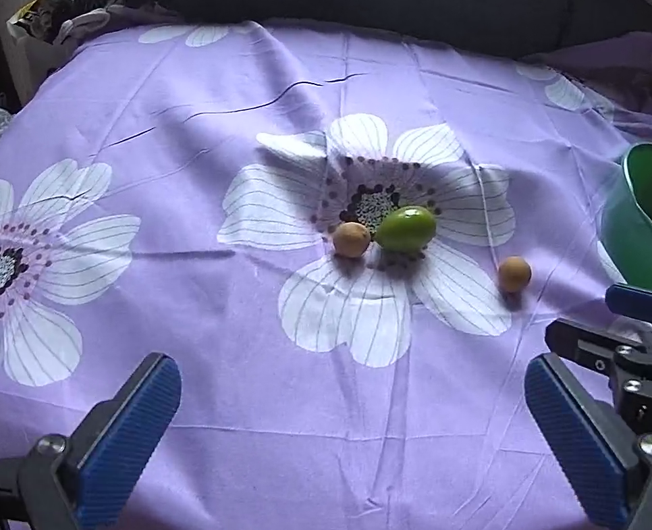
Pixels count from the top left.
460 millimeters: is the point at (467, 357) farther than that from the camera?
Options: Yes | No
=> No
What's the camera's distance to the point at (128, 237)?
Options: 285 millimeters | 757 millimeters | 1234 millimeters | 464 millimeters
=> 285 millimeters
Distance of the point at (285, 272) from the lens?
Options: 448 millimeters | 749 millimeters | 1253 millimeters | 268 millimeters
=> 268 millimeters
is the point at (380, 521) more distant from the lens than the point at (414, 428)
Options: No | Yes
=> No
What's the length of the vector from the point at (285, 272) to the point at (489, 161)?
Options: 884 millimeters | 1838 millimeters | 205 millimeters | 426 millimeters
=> 205 millimeters
